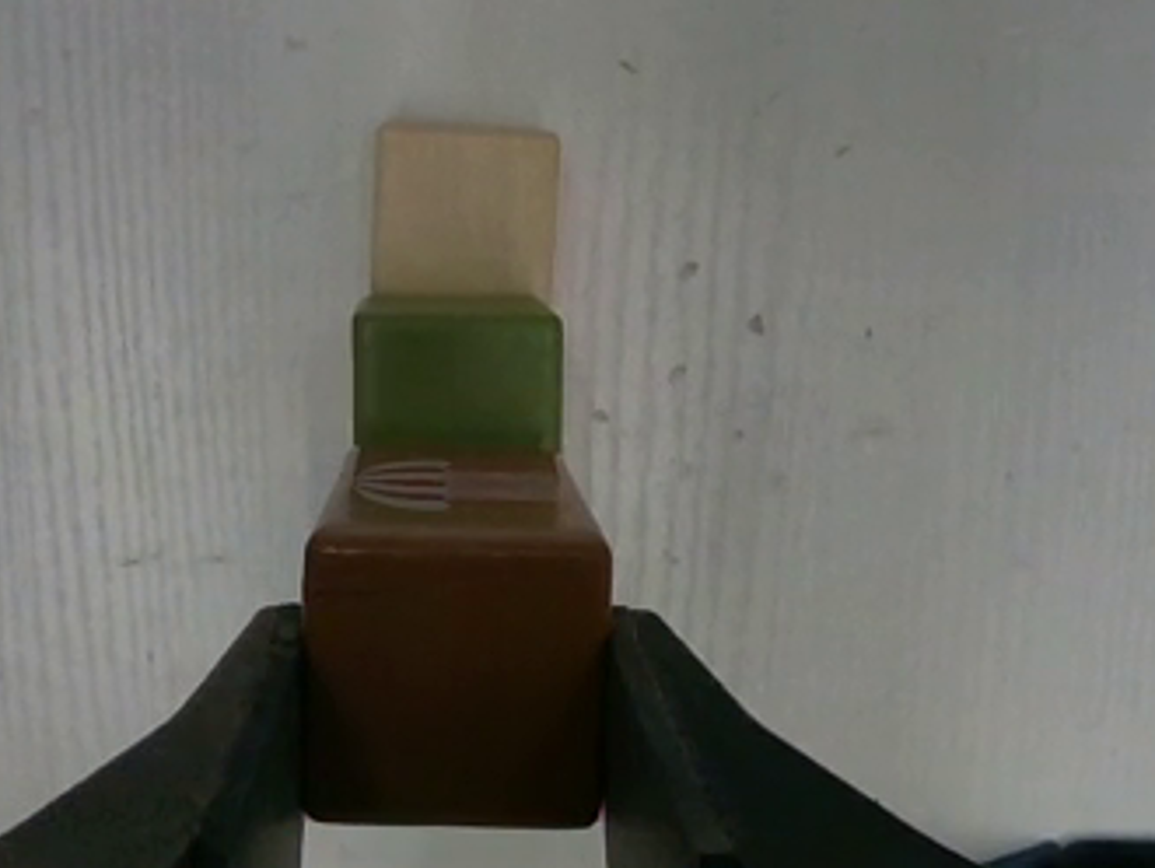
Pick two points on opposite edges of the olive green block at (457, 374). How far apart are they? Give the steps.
Physical span ≈ 2.9 cm
Edges: (355, 374), (561, 374)
Apparent span = 561 - 355 = 206 px
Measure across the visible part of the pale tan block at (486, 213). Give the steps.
Physical span ≈ 3.0 cm
Edges: (371, 206), (559, 218)
Apparent span = √((559 - 371)² + (218 - 206)²) = 188 px
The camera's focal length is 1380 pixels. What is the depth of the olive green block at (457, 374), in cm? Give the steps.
Distance from the camera = focal length · physical span / apparent span = 1380 · 2.9 / 206 = 19.4 cm
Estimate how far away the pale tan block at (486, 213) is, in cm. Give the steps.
Distance from the camera = focal length · physical span / apparent span = 1380 · 3.0 / 188 = 22.0 cm
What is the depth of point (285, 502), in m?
0.239
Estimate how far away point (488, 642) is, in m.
0.132
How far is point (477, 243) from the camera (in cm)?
22.2
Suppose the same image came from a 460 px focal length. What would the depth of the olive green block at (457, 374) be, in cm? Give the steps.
Distance from the camera = focal length · physical span / apparent span = 460 · 2.9 / 206 = 6.5 cm
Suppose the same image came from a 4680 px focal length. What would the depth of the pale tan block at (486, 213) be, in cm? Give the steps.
Distance from the camera = focal length · physical span / apparent span = 4680 · 3.0 / 188 = 74.7 cm
